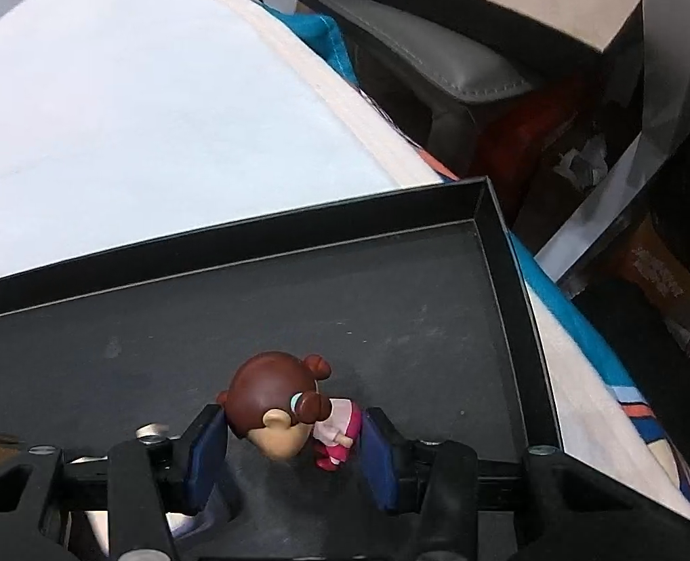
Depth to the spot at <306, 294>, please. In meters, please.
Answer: The spot at <306, 294> sits 0.235 meters from the camera.
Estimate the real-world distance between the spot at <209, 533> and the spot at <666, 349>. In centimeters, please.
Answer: distance from the spot at <209, 533> to the spot at <666, 349> is roughly 46.5 centimeters
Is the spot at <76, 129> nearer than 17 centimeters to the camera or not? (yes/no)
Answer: No
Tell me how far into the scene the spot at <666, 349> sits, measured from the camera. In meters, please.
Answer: Along the camera's viewing axis, the spot at <666, 349> is 0.443 meters out.
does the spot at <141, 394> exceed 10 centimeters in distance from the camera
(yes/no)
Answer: Yes
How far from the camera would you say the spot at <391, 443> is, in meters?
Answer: Measured from the camera, the spot at <391, 443> is 0.103 meters away.
